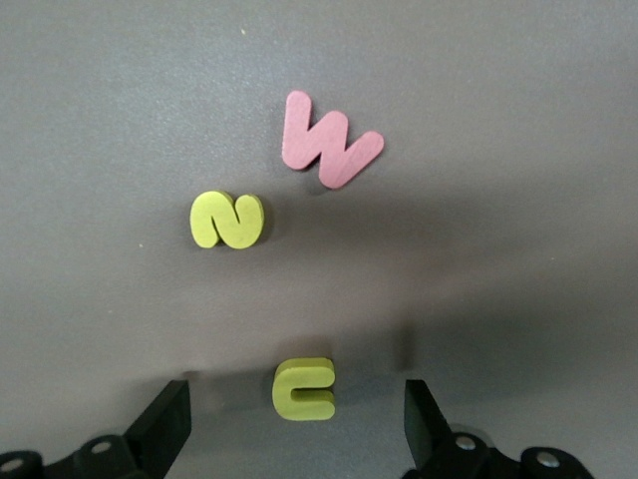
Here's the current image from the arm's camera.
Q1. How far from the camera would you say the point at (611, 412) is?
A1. Its depth is about 6.4 inches.

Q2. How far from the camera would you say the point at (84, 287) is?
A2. Its depth is about 5.6 inches.

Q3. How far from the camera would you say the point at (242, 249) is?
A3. Its depth is about 5.6 inches.

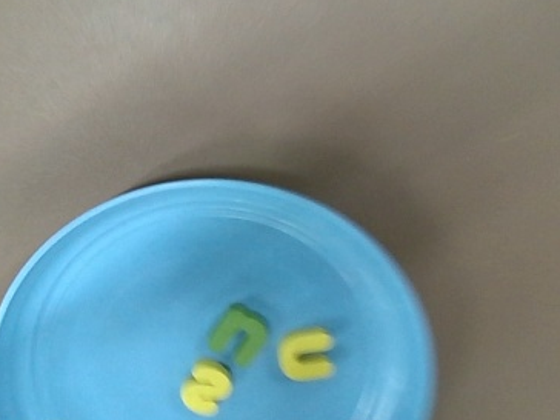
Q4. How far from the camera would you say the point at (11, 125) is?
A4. Its depth is about 9.8 inches.

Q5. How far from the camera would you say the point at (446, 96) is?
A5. Its depth is about 10.5 inches.

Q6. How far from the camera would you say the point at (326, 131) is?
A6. Its depth is about 10.5 inches.

